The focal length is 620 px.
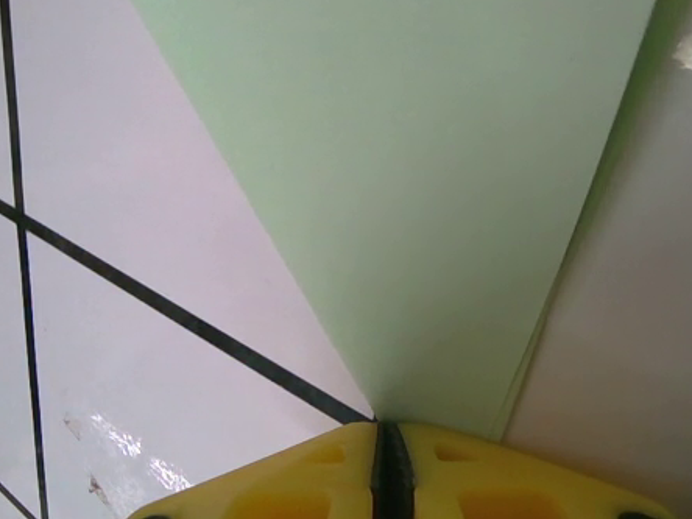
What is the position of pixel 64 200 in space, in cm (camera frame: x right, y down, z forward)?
(-5.8, -1.2, 13.0)

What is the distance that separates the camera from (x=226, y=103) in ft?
0.308

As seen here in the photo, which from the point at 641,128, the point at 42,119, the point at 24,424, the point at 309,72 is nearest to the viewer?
the point at 641,128

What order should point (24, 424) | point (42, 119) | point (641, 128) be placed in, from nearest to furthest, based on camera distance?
point (641, 128) → point (42, 119) → point (24, 424)

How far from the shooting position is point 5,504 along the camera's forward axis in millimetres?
202

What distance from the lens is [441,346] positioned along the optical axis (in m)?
0.083

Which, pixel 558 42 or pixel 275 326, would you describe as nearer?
pixel 558 42

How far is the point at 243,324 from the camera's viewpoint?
107 millimetres

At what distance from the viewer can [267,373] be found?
0.351 ft

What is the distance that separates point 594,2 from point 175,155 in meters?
0.071

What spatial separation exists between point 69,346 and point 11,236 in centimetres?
2.9

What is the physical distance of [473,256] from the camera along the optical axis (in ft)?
0.249

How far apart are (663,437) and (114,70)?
0.101m

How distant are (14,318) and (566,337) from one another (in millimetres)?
140

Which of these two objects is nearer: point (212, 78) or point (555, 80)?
point (555, 80)

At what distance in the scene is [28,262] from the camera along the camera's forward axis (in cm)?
14.7

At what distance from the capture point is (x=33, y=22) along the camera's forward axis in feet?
0.387

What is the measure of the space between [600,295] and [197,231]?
2.65 inches

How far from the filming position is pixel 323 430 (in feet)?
0.337

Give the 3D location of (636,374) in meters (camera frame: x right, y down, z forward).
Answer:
(0.033, 0.013, 0.069)

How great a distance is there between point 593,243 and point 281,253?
0.157 ft

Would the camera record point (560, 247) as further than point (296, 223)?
No

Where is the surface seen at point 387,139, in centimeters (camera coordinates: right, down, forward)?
(0.5, -1.5, 7.8)
